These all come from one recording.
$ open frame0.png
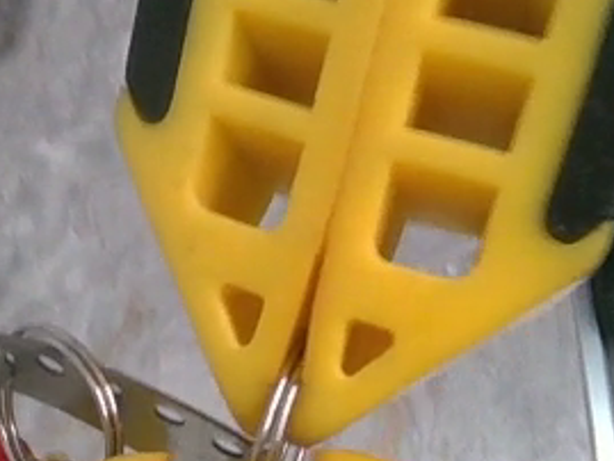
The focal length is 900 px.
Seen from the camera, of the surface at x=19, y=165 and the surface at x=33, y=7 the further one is the surface at x=33, y=7.
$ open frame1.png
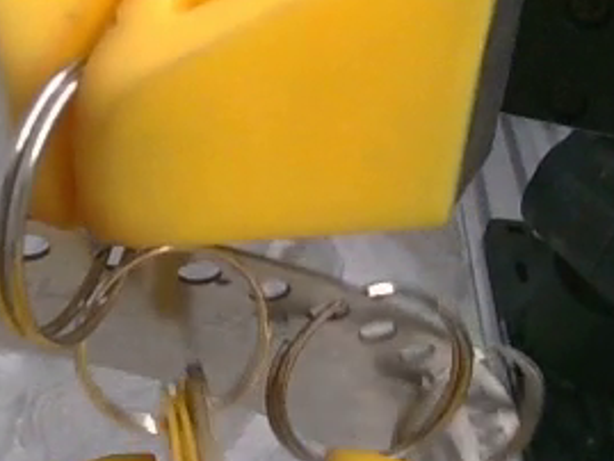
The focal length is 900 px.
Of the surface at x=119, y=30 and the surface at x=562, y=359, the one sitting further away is the surface at x=562, y=359.
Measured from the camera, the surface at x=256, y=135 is 0.068 meters away.
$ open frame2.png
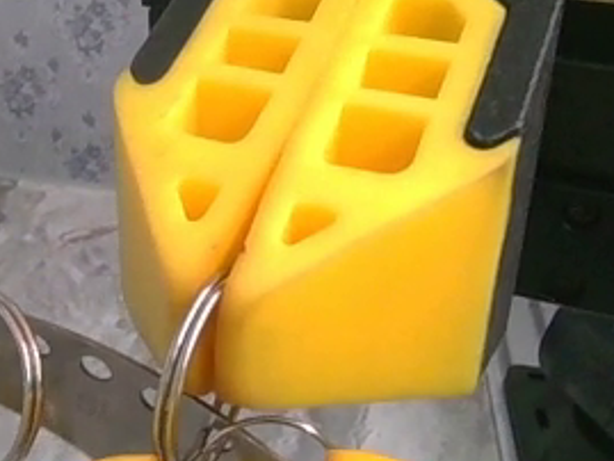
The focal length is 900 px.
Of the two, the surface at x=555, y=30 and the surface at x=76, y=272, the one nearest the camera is the surface at x=555, y=30.
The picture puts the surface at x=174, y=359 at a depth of 0.093 meters.
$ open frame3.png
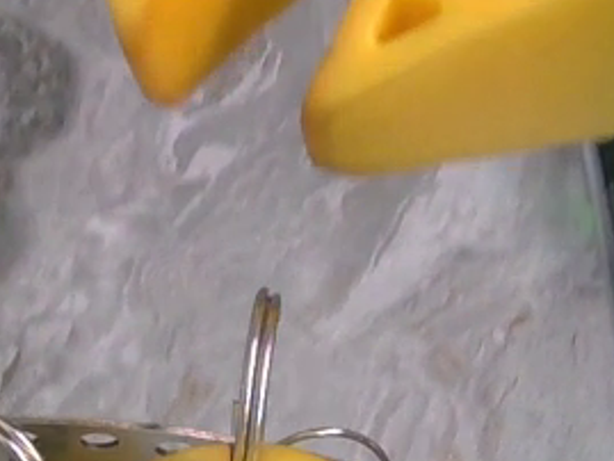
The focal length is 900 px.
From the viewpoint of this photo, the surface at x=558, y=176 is 0.494 meters away.
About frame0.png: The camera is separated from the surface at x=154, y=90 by 0.091 meters.
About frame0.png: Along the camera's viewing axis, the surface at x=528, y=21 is 0.091 meters out.
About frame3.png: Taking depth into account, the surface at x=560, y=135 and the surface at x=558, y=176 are 0.411 meters apart.
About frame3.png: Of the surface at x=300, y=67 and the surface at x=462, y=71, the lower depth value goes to the surface at x=462, y=71.
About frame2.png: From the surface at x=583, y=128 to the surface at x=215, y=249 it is 0.083 meters.
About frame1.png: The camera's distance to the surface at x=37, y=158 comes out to 0.062 meters.
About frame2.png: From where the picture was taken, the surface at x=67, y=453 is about 0.475 meters away.
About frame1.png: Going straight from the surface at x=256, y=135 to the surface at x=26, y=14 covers 0.020 meters.
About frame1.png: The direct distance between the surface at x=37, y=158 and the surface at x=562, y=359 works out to 0.425 meters.
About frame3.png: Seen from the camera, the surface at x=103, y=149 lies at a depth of 0.473 meters.
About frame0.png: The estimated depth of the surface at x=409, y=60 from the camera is 0.085 meters.
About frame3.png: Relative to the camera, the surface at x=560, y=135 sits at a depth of 0.099 meters.
